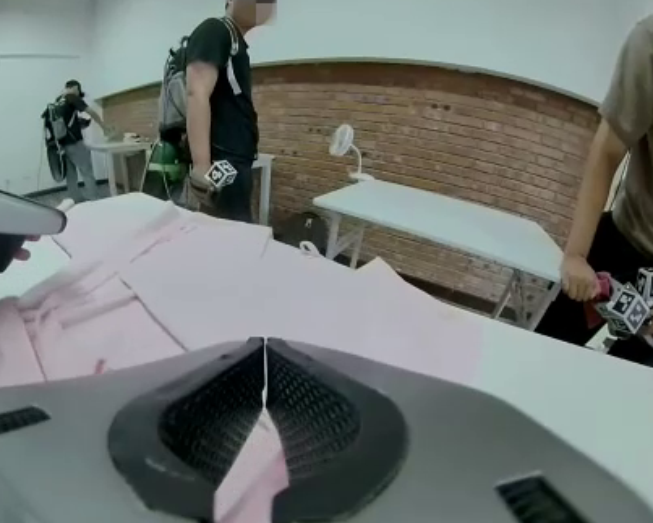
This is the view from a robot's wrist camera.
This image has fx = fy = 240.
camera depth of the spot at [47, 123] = 137 centimeters
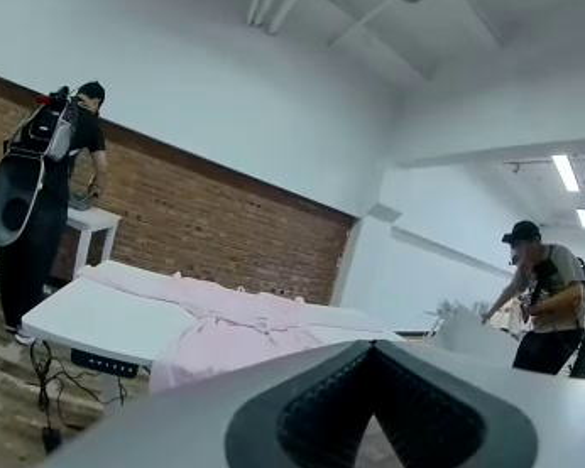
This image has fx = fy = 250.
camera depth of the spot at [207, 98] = 206 centimeters
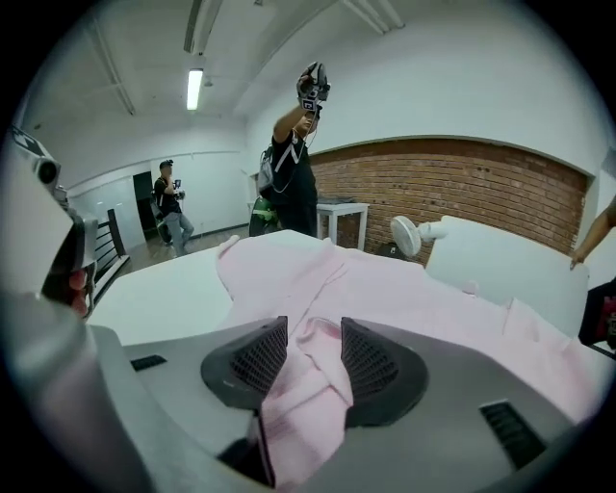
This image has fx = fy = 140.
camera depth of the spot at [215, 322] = 16 centimeters
